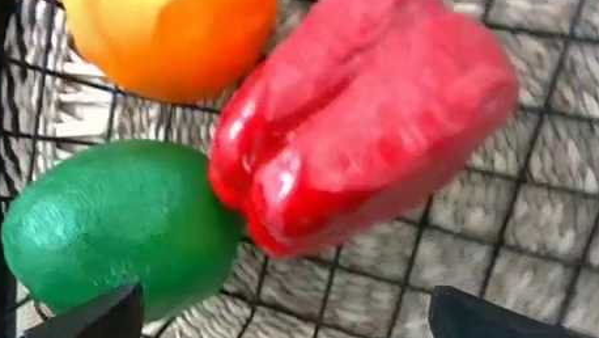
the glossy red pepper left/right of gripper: right
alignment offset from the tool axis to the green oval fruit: 53 mm left; 11 mm up
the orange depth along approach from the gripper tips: 37 mm
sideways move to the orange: 35 mm left
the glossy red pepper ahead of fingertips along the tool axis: 13 mm
